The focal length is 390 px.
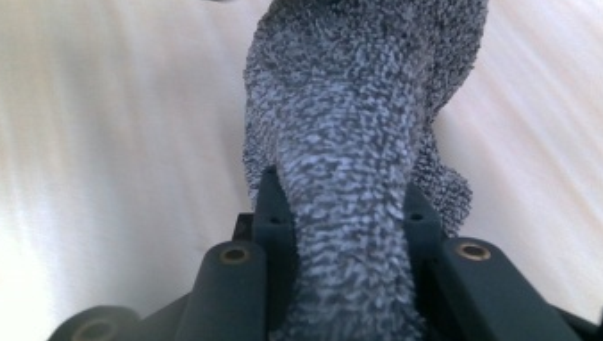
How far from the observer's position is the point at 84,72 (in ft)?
0.602

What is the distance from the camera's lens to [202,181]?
159 mm

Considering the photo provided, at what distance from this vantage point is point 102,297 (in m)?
0.143

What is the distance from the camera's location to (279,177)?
8.8cm

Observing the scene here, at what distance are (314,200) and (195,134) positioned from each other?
0.347 feet

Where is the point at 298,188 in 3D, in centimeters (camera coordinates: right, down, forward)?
(-0.1, 0.4, 7.9)

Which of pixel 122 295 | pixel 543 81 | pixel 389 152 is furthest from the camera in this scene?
pixel 543 81

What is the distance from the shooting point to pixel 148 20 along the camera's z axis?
0.636 feet

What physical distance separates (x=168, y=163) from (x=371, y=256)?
0.117 meters

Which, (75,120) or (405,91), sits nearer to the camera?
(405,91)

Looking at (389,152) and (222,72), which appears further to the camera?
(222,72)

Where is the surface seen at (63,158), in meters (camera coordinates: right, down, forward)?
(-0.104, -0.005, 0.166)

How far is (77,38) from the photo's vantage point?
0.192m

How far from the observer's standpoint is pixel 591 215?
5.77 inches

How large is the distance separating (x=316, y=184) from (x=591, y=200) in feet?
0.425

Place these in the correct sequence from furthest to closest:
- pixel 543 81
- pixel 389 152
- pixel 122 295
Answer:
1. pixel 543 81
2. pixel 122 295
3. pixel 389 152

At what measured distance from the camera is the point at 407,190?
0.283 feet

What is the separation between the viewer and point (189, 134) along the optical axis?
16.8 cm

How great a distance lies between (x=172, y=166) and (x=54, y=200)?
0.051m

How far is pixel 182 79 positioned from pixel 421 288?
14.6cm

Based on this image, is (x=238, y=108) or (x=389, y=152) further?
(x=238, y=108)

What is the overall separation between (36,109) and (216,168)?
9.3cm

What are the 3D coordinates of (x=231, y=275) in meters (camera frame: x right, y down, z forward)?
(-0.012, 0.018, 0.065)
